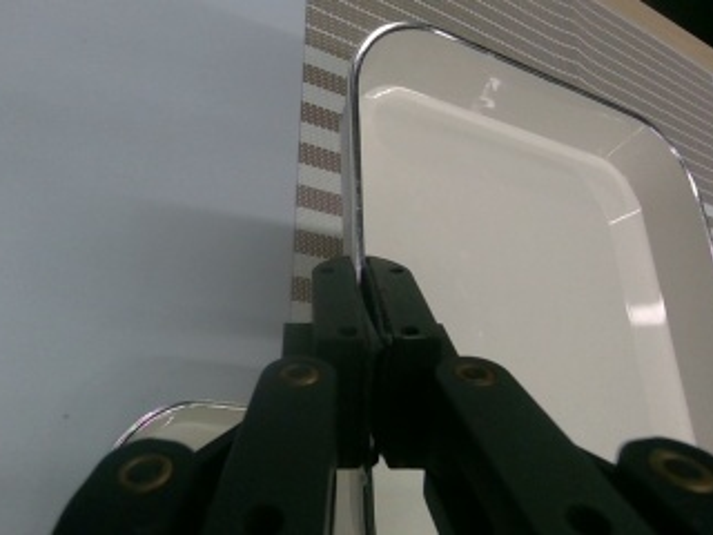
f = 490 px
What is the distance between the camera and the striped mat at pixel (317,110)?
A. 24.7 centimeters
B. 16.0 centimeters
A
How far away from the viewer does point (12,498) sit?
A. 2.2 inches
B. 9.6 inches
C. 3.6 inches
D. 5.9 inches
D
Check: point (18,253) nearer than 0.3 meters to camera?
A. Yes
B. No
A
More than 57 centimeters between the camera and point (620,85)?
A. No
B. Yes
A
